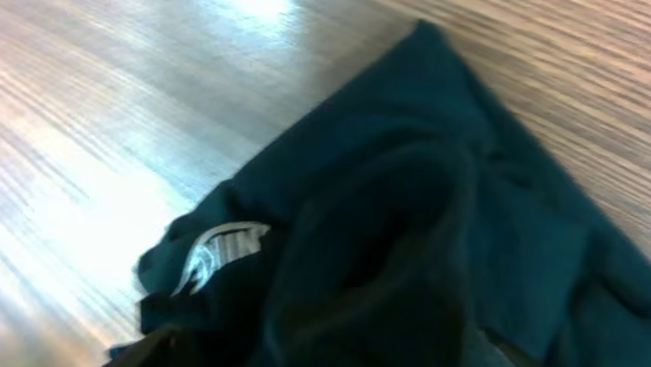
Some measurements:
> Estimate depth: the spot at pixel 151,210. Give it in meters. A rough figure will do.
roughly 0.23 m
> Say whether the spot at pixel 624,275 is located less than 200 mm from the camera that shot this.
yes
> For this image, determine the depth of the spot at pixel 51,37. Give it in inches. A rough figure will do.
roughly 10 in
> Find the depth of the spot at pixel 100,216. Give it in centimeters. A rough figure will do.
roughly 24 cm
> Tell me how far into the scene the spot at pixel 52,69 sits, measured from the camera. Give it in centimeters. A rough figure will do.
roughly 25 cm
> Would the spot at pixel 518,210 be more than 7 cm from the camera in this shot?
yes
